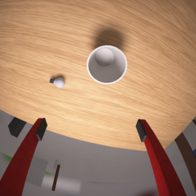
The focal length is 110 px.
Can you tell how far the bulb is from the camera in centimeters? 29.7 centimetres
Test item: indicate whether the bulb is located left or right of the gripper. Left
